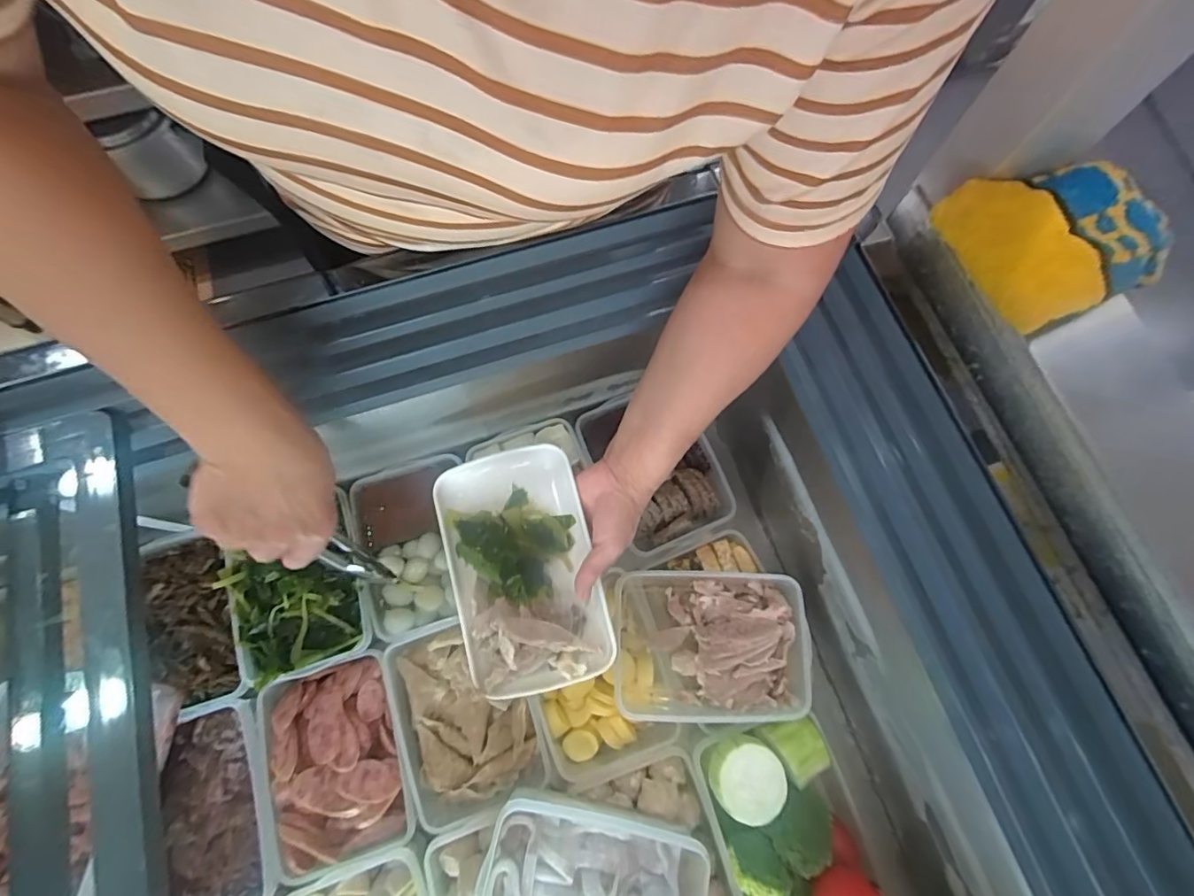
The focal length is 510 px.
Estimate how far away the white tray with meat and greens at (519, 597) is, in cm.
46.3
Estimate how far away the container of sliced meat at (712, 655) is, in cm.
51.3
